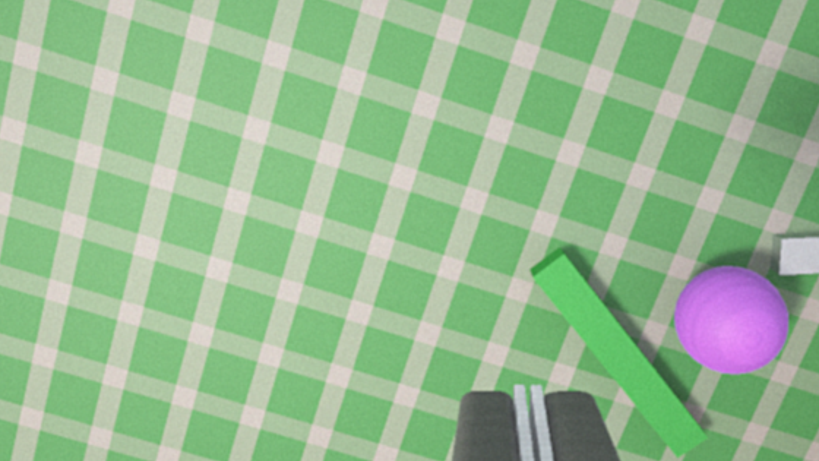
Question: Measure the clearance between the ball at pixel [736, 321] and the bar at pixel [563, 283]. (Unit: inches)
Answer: 0.7

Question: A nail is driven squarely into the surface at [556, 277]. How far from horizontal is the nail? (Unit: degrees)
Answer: 90

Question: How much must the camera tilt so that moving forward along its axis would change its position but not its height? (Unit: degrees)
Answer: 75

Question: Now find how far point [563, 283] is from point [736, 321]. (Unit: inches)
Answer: 2.6

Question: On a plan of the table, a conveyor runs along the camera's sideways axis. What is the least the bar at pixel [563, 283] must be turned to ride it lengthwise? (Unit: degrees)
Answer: 51

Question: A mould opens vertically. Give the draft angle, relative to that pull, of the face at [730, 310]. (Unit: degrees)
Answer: 53

